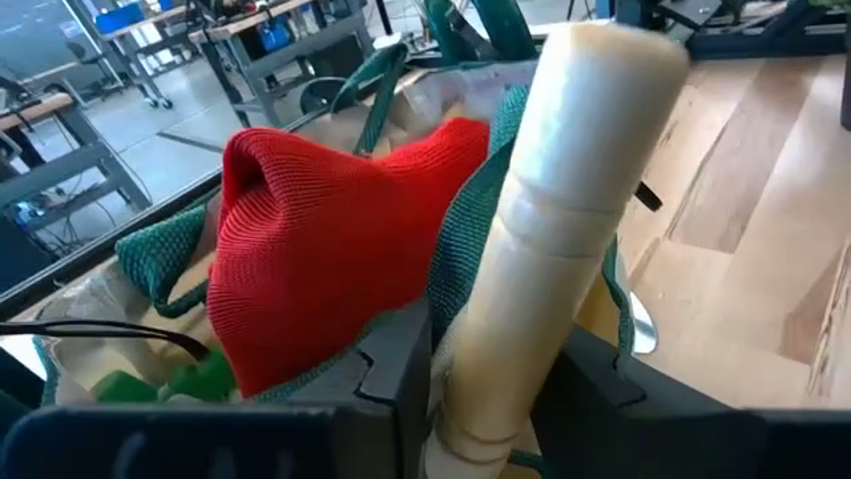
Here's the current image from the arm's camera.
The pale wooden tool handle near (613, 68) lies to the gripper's right.
